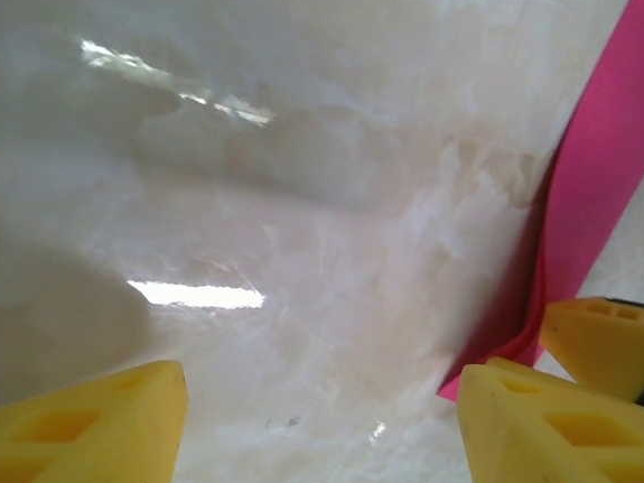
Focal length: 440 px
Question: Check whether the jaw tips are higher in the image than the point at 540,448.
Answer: Yes.

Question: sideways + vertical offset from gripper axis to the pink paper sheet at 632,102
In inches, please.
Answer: Right by 5.2 in / up by 1.4 in.

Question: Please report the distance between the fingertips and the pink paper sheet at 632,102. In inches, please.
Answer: 7.3 in.

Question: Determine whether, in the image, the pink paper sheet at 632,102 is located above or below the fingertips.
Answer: Above.

